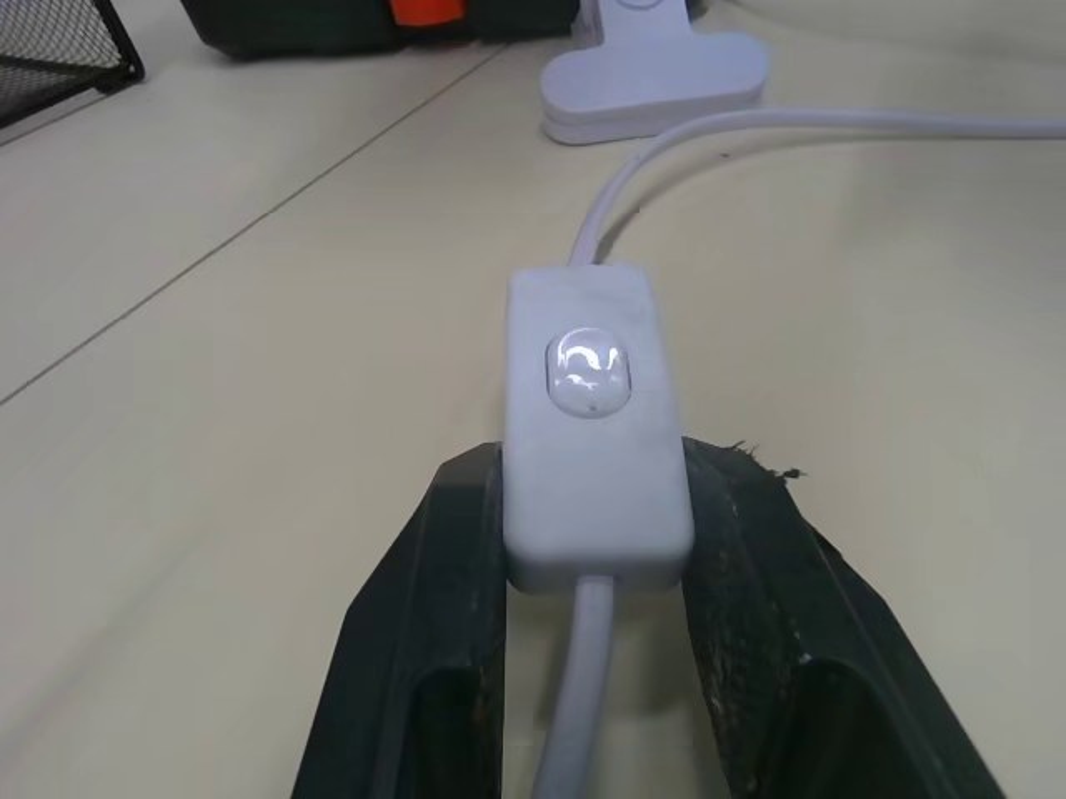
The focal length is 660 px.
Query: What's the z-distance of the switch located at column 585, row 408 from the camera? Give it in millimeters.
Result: 85
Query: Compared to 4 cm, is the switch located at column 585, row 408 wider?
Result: no
